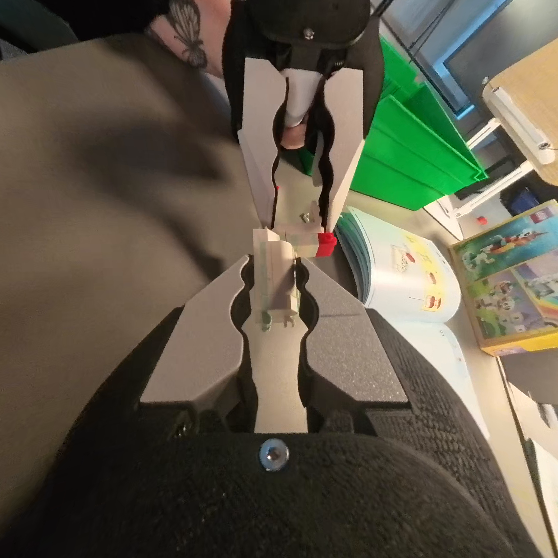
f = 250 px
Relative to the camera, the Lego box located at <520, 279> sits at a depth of 35 cm.
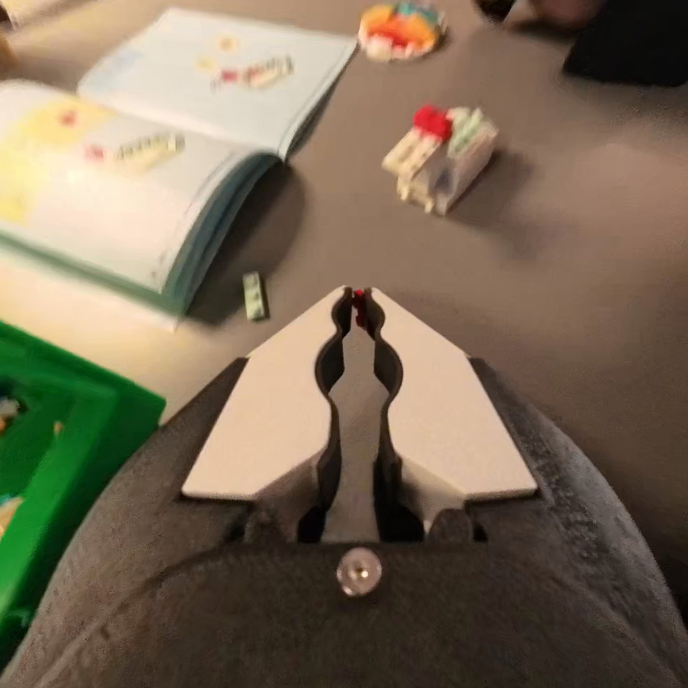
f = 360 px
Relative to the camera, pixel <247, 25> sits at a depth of 28 cm.
